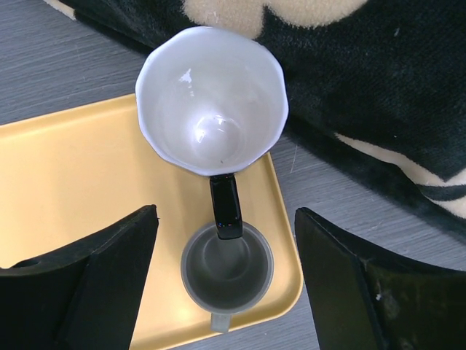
Looking at this frame, should the TCP go left to align with the square yellow tray at x=80, y=168? Answer yes or no.
Answer: yes
From the tips of the fingers, how far forward along the approach axis is the grey cup at x=227, y=275?
Answer: 1.2 cm
How far forward is the square yellow tray at x=80, y=168, measured from the fingertips along where the gripper points?
Answer: 9.1 cm
